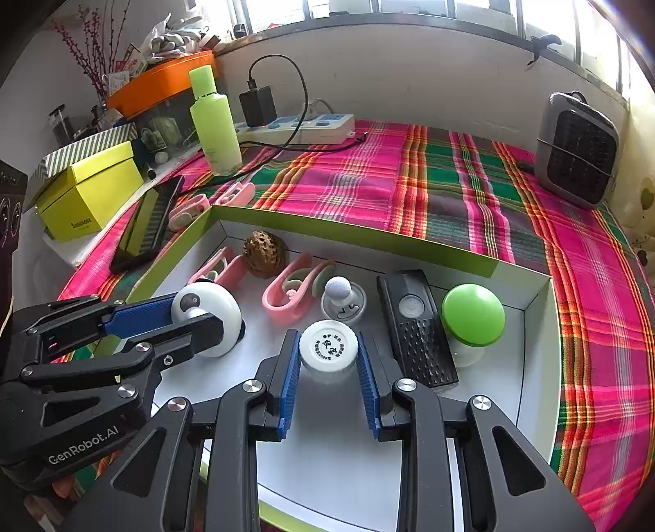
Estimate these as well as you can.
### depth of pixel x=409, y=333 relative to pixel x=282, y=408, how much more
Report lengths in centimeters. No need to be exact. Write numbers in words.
Four centimetres.

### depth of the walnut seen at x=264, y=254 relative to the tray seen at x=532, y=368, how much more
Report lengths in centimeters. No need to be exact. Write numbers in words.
Six centimetres.

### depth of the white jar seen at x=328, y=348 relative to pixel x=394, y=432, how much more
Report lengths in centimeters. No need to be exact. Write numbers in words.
Four centimetres.

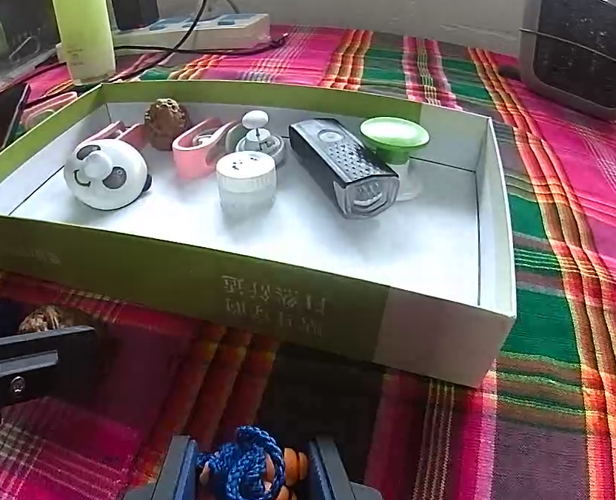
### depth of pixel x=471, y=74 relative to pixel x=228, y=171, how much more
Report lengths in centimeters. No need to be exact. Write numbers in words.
Twenty centimetres.

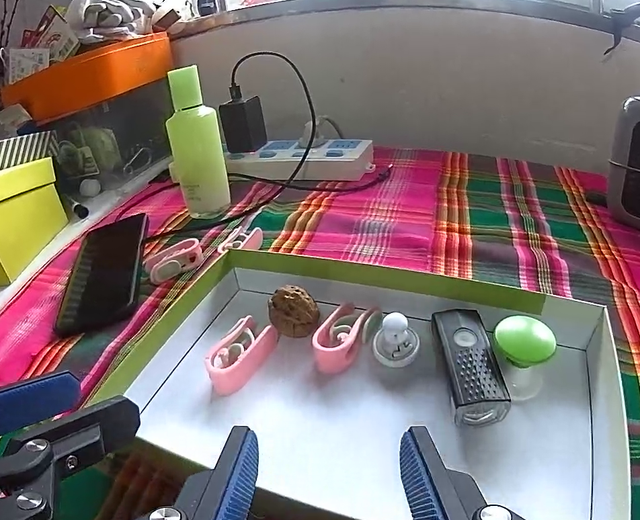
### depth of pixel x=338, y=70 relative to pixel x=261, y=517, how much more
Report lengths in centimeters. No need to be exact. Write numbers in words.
Forty-two centimetres.

